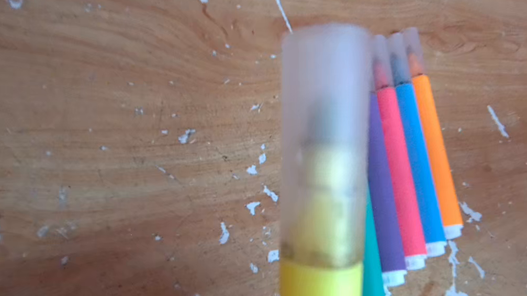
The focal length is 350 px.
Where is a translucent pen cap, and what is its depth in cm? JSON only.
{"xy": [411, 35], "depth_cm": 23.9}
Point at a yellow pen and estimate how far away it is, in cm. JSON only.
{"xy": [327, 53], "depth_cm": 5.6}
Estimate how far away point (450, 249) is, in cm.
21.2
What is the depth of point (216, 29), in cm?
18.2
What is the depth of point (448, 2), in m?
0.298
